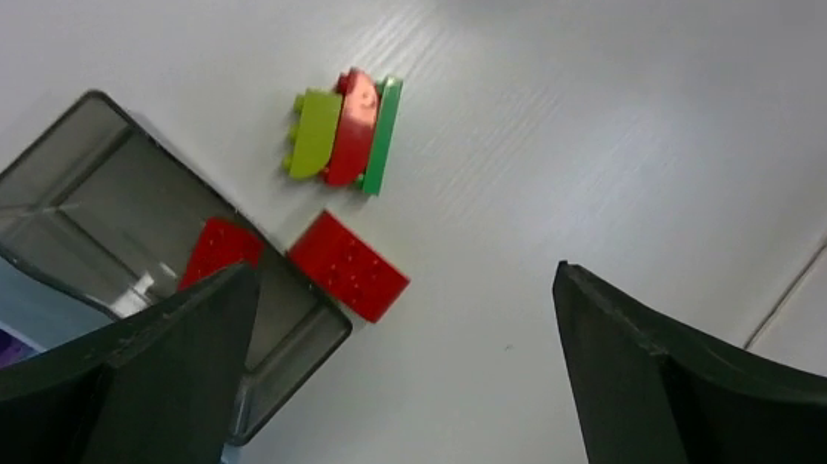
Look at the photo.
Measured left/right from the fingertips, the loose red brick seen at (350, 267) sits 34 millimeters to the left.
From the end effector fingertips to the light blue bin seen at (2, 291) it is 223 millimeters.
The distance separating the dark bin seen at (91, 197) from the fingertips is 239 millimeters.
The loose red brick seen at (350, 267) lies ahead of the gripper tips, along the gripper axis, by 89 millimeters.
